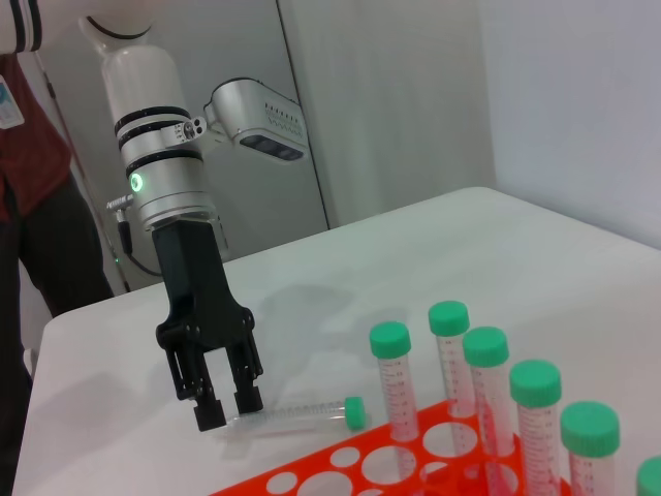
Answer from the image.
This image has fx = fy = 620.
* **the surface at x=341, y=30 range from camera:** 65.0 inches
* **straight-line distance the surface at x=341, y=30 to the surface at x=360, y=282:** 45.2 inches
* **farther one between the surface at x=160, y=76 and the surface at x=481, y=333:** the surface at x=160, y=76
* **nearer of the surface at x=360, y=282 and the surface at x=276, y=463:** the surface at x=276, y=463
